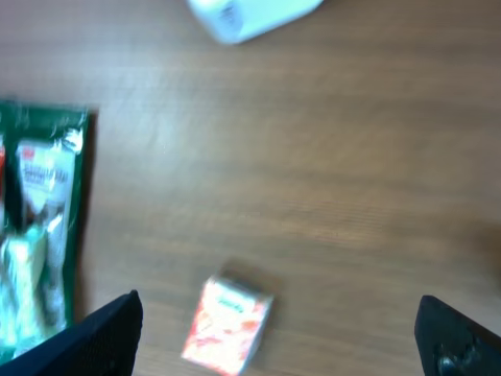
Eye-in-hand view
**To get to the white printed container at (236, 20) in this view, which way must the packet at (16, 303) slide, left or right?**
Right.

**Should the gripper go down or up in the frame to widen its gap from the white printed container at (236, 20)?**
Down.

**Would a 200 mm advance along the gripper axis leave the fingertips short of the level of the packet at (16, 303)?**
No.

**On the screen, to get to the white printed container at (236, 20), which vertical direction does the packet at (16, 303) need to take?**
Up.

